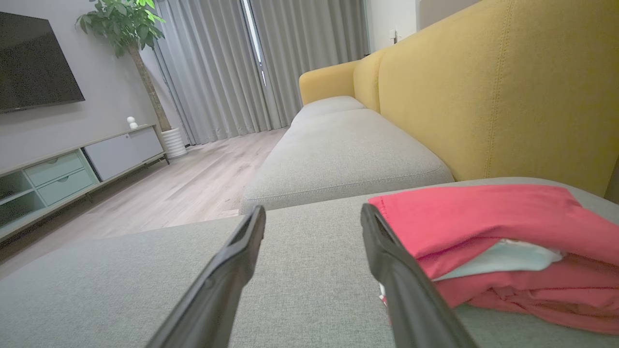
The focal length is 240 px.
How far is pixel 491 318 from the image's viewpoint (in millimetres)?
182

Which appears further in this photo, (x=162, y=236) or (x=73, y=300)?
(x=162, y=236)

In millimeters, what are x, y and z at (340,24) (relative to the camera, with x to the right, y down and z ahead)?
(399, -2183, 3050)

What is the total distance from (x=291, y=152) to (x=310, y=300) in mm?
636

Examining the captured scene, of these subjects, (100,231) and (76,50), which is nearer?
(100,231)

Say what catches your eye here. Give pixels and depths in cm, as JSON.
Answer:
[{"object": "potted plant", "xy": [131, 29], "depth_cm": 251.2}, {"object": "TV cabinet", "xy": [73, 168], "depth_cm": 178.0}]

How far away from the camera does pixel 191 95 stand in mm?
3535

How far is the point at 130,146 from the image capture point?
234.1 centimetres

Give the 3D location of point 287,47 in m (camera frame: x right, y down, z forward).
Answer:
(-0.310, -1.977, 3.199)

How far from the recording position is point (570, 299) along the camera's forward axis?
0.154 metres

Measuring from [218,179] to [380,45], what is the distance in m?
2.103

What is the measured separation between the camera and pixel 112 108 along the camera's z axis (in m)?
2.551

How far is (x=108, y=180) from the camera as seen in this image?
2060 millimetres

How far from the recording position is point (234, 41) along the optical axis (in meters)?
3.212

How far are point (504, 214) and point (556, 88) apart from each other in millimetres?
423

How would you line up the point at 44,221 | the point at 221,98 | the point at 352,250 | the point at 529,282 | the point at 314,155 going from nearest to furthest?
the point at 529,282 → the point at 352,250 → the point at 314,155 → the point at 44,221 → the point at 221,98

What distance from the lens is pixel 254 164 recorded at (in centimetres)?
211.8

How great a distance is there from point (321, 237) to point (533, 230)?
8.42 inches
